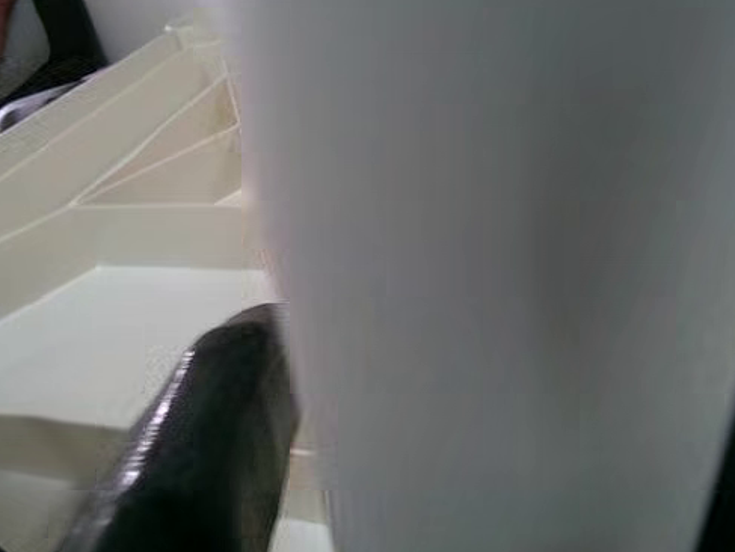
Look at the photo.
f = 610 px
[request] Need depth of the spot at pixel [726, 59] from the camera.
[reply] 48 mm
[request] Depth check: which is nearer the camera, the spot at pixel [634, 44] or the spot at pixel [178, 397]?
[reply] the spot at pixel [634, 44]
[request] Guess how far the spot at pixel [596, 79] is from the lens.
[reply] 46 mm
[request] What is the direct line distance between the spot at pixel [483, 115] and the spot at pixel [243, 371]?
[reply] 40 mm
